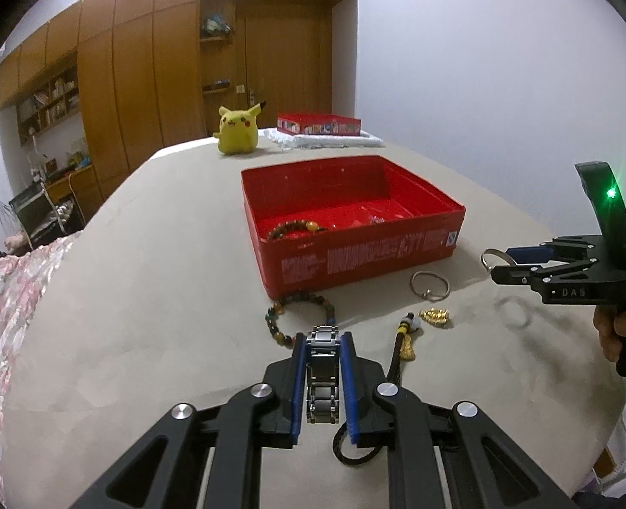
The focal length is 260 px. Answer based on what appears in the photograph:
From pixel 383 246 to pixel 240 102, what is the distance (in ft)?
8.831

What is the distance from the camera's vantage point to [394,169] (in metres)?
0.411

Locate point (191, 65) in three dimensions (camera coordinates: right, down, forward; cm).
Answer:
(-95.8, -149.0, 148.8)

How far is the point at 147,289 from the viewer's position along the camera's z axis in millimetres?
269

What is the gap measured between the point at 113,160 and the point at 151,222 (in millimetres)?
2049

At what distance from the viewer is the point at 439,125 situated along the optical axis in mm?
1248

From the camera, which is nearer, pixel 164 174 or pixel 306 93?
pixel 164 174

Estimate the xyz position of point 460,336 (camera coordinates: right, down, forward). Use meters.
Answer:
(0.136, 0.074, 0.206)

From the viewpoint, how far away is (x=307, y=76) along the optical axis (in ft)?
7.645

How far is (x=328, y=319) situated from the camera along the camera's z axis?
23.0 cm

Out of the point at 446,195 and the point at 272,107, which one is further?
the point at 272,107

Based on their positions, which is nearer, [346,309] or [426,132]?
[346,309]

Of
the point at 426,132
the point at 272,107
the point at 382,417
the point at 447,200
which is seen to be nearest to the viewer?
the point at 382,417

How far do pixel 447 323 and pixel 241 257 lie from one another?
0.242 meters

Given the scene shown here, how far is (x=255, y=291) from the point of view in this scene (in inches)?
10.42

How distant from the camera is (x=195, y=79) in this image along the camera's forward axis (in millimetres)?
1572

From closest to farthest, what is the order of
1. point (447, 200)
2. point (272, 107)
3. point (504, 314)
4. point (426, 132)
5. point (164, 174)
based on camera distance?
point (504, 314), point (447, 200), point (164, 174), point (426, 132), point (272, 107)

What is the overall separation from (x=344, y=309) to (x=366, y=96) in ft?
7.194

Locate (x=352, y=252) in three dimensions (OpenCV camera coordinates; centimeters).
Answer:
(3.8, -0.2, 25.1)

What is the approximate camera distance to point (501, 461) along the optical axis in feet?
0.121

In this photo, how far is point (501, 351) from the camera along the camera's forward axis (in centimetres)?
18.5

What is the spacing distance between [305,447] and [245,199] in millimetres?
268

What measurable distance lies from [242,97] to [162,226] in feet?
8.152
